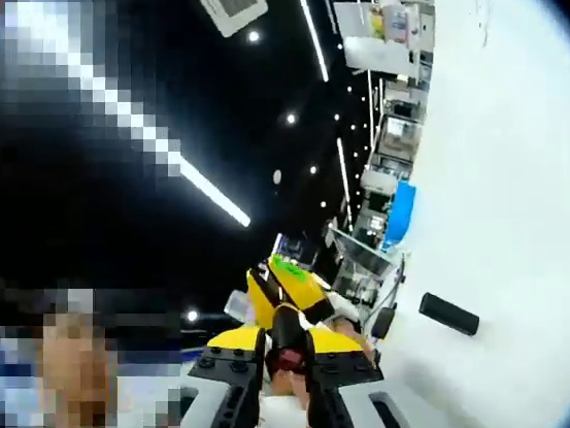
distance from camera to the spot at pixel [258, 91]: 287.2 centimetres
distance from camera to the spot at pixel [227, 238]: 332.4 centimetres
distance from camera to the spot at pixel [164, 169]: 215.7 centimetres
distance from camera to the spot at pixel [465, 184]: 22.1 centimetres
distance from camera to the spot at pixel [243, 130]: 294.9 centimetres
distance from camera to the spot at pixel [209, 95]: 229.1 centimetres
